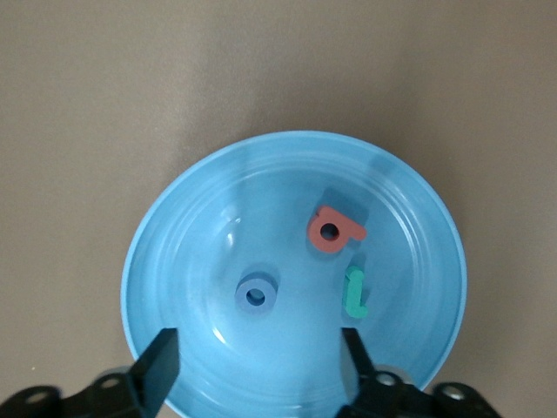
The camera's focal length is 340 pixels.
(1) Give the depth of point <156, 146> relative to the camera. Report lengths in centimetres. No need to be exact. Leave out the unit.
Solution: 19
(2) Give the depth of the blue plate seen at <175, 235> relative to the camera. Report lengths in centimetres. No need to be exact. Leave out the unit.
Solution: 19
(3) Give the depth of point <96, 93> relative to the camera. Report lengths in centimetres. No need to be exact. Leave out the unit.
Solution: 19
